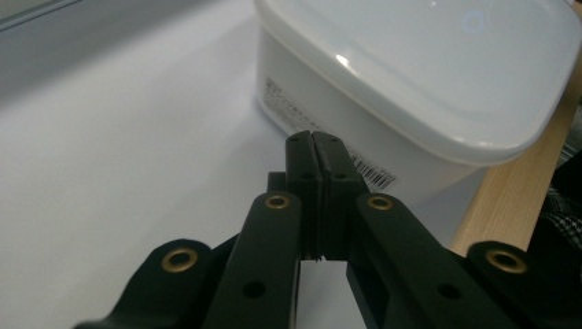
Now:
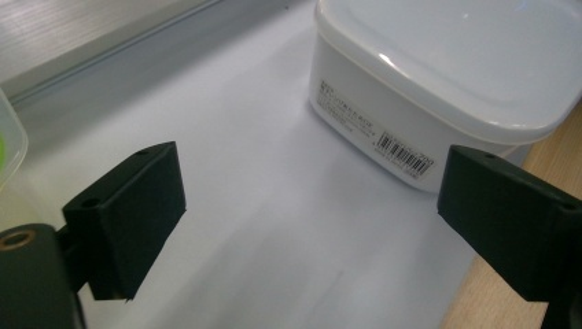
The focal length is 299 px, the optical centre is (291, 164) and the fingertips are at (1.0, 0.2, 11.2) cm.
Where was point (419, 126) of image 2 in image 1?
[376, 139]
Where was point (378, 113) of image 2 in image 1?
[331, 120]
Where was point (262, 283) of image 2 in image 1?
out of view
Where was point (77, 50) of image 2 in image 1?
out of view
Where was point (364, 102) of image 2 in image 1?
[314, 107]
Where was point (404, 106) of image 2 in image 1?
[358, 115]
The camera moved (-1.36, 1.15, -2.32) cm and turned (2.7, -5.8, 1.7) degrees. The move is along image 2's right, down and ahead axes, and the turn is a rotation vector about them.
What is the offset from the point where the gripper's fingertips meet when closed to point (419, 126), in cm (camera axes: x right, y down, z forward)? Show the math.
Match in image 1: (376, 139)
Lens distortion: small
With the camera's turn undone = (376, 139) rotated by (-2.7, 5.8, -1.7) degrees = (409, 149)
Disparity in y = 149 - 126 = 23 px
Pixels from centre = 149 - 164 = -15 px
Depth = (focal length × move down - pixels from centre × move ahead) / disparity = (299 × 1.15 - (-15) × (-2.32)) / 23 = (343.85 - 34.8) / 23 = 309.05 / 23 = 13.4 cm
Right of the camera = (x - centre x) × depth / focal length = (419 - 291) × 13.4 / 299 = 5.7 cm
Down from the camera = (y - centre y) × depth / focal length = (126 - 164) × 13.4 / 299 = -1.7 cm
From the fingertips = (right, down, depth) - fingertips = (5.7, -1.7, 13.4) - (1.0, 0.2, 11.2) = (4.7, -1.9, 2.2) cm
Between the fingers? no
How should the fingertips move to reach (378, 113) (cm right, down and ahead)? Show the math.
Match in image 1: (331, 120)
Lens distortion: small
With the camera's turn undone = (331, 120) rotated by (-2.7, 5.8, -1.7) degrees = (361, 132)
Disparity in y = 132 - 113 = 19 px
Pixels from centre = 132 - 164 = -32 px
Depth = (focal length × move down - pixels from centre × move ahead) / disparity = (299 × 1.15 - (-32) × (-2.32)) / 19 = (343.85 - 74.24) / 19 = 269.61 / 19 = 14.2 cm
Right of the camera = (x - centre x) × depth / focal length = (378 - 291) × 14.2 / 299 = 4.1 cm
Down from the camera = (y - centre y) × depth / focal length = (113 - 164) × 14.2 / 299 = -2.4 cm
From the fingertips = (right, down, depth) - fingertips = (4.1, -2.4, 14.2) - (1.0, 0.2, 11.2) = (3.1, -2.6, 3.0) cm
Between the fingers? no
